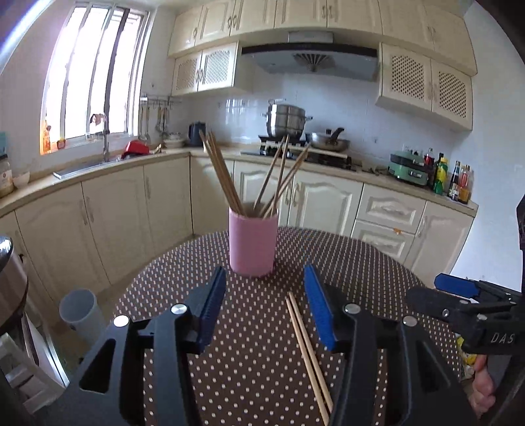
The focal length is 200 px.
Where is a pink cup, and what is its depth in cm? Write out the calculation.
Location: (252, 235)
Edge pixels: (229, 241), (275, 246)
Size in pixels = √((275 − 229)² + (246 − 241)²) = 46 px
True size ≈ 7.6 cm
Distance from the camera = focal length × true size / size in pixels = 200 × 7.6 / 46 = 33.0 cm
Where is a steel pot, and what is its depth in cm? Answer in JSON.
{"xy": [285, 119], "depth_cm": 122.1}
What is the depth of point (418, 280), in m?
0.33
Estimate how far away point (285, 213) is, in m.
1.23
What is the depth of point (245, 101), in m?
1.61
